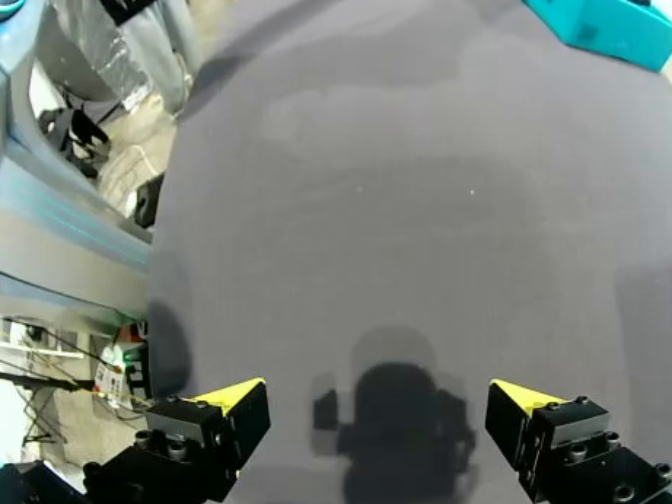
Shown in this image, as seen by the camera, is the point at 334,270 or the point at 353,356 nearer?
the point at 353,356

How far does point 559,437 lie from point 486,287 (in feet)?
0.678

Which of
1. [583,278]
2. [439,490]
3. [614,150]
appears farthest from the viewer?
[614,150]

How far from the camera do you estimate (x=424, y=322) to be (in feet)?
0.799

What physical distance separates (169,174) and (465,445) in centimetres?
45.6

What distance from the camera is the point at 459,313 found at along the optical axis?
0.239m

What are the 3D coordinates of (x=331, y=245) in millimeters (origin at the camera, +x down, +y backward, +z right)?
(-6, -282, -4)

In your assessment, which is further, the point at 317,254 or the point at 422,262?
the point at 317,254

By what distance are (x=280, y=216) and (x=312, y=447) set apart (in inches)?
8.65

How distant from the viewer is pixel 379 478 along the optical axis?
206 millimetres

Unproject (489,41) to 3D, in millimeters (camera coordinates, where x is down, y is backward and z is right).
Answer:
(-335, -349, 219)

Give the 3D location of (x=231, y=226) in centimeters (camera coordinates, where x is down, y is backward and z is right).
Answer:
(-2.8, -31.2, -11.2)

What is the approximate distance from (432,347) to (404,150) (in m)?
0.197

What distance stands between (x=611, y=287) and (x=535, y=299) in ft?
0.317

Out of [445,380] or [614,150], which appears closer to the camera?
[445,380]

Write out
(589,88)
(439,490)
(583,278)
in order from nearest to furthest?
(439,490)
(583,278)
(589,88)

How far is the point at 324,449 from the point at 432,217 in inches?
9.07

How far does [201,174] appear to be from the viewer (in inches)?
13.69

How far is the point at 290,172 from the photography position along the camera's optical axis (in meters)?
0.319

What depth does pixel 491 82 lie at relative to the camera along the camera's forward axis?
12.50 inches

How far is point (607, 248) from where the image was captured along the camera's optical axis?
0.225 meters

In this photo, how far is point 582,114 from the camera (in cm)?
28.0

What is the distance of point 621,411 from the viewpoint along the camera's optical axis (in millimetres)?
168
